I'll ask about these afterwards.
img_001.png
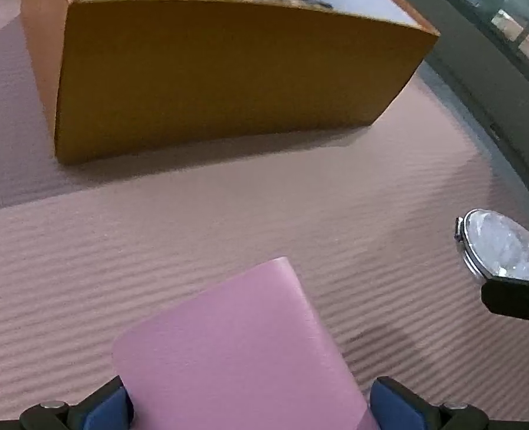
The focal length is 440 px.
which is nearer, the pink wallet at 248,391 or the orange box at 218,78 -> pink wallet
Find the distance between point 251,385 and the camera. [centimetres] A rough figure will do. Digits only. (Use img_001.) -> 11
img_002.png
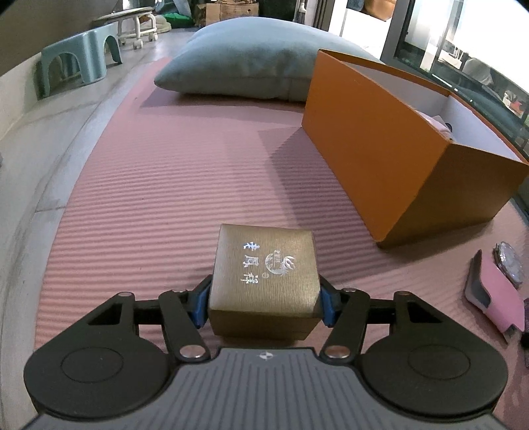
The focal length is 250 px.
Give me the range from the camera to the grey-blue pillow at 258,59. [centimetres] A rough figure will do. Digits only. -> 30
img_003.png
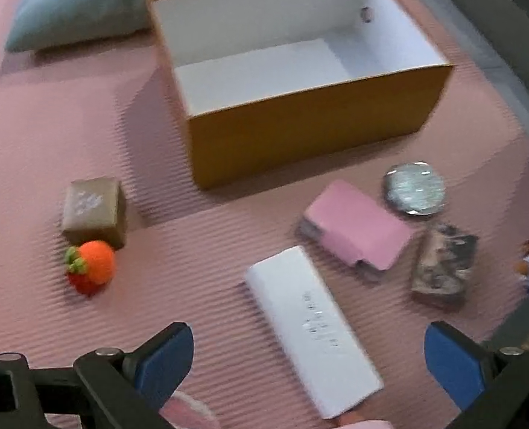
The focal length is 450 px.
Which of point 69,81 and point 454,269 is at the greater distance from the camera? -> point 69,81
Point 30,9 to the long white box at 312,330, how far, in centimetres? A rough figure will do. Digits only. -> 58
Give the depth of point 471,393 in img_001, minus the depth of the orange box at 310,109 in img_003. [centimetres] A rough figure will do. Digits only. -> -16
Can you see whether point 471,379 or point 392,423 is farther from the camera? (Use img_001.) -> point 471,379
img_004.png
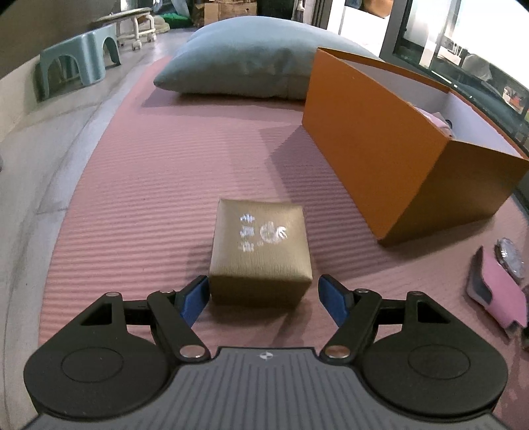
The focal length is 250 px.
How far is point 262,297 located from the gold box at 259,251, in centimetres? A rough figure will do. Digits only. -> 3
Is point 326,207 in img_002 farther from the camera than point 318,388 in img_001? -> Yes
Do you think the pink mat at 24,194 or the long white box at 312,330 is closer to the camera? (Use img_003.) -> long white box
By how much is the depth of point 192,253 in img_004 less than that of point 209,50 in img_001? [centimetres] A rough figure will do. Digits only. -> 5
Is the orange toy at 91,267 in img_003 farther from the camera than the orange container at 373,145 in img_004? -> Yes
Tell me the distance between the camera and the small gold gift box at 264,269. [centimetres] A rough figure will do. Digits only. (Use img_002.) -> 12
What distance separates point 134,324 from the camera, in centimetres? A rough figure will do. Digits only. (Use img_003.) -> 41
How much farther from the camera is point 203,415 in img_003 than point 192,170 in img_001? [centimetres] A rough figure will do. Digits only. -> 6
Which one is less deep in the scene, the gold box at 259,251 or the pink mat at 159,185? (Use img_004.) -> gold box
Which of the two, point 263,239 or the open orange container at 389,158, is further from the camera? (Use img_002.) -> open orange container at 389,158
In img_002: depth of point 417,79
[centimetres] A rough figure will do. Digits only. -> 29
